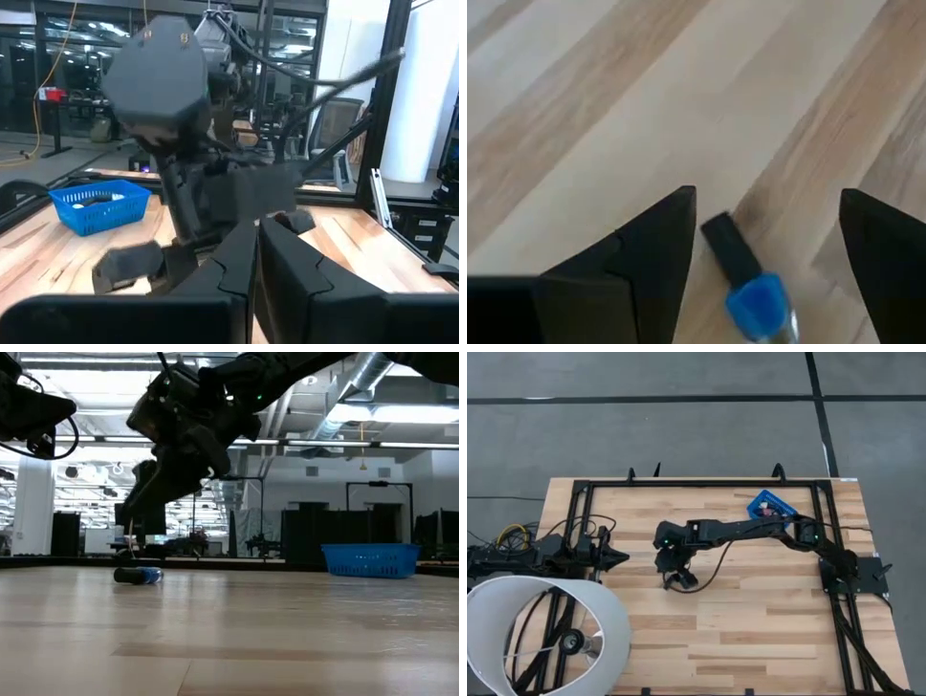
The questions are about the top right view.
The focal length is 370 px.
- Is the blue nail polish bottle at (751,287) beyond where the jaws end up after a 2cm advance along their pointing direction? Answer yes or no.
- yes
